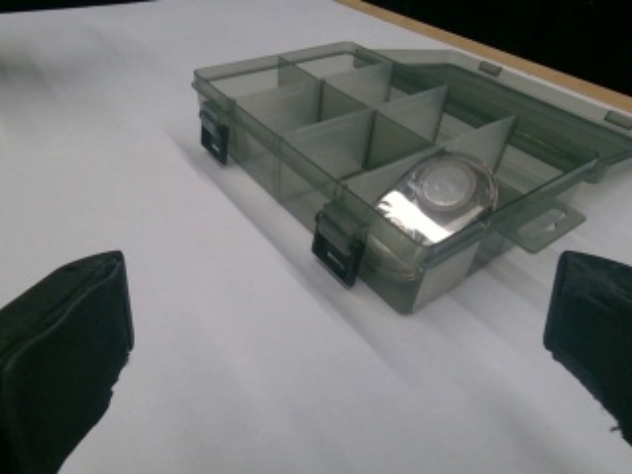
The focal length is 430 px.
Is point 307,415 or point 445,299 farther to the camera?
point 445,299

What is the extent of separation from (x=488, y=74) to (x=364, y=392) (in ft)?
1.11

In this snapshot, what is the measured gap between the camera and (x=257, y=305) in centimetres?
18.4

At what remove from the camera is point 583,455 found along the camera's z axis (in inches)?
5.79

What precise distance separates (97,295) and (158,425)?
88 millimetres

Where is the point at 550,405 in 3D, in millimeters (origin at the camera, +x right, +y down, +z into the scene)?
(86, 62, 160)

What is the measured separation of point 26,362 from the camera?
56 millimetres

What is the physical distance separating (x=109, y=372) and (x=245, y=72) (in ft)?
0.80

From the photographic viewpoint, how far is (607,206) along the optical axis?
10.34 inches

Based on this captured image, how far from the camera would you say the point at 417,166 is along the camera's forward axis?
7.90 inches

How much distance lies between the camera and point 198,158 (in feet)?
0.88

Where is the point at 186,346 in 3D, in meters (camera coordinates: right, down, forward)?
(-0.050, 0.043, 0.166)

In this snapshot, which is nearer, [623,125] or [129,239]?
[129,239]

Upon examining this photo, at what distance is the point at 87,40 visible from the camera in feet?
1.35

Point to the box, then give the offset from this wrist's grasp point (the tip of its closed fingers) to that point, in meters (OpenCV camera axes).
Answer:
[348, 127], offset (0.013, -0.066, 0.121)

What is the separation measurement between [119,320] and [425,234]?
13.0 cm

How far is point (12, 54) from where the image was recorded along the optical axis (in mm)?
373
